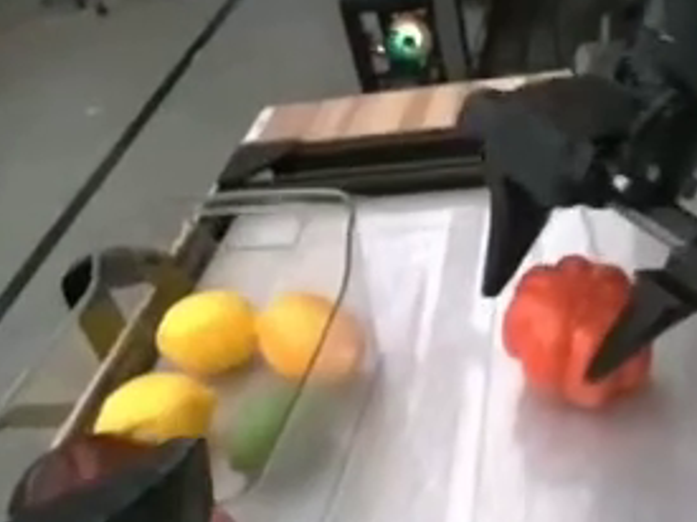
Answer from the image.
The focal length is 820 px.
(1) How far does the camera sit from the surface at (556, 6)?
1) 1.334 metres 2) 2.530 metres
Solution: 2
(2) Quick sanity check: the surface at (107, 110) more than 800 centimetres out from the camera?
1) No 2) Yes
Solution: 1
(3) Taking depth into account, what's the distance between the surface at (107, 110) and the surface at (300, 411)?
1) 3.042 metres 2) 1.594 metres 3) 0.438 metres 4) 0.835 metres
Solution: 1
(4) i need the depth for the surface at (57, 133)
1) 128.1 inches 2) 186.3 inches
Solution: 1
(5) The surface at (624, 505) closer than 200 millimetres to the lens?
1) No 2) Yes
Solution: 1
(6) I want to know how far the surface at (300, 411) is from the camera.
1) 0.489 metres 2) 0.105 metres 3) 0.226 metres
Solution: 1
